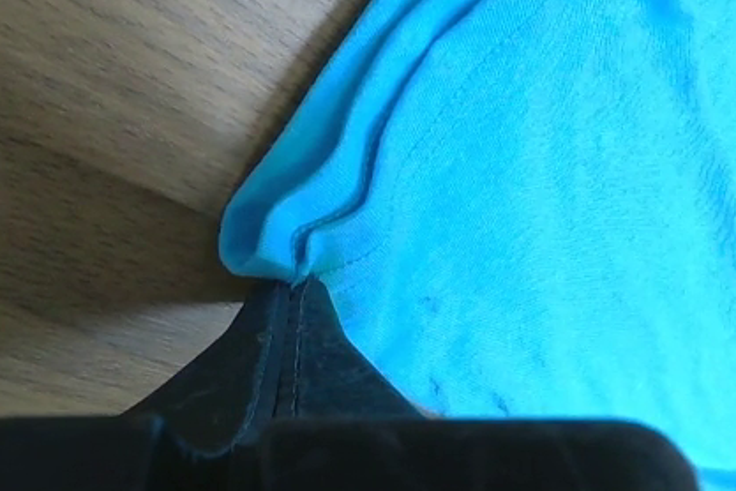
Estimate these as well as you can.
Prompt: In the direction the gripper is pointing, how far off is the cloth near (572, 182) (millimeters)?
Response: Estimated 39 millimeters.

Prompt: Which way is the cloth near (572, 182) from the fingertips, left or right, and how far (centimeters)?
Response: Close to 7.2 centimeters to the right.

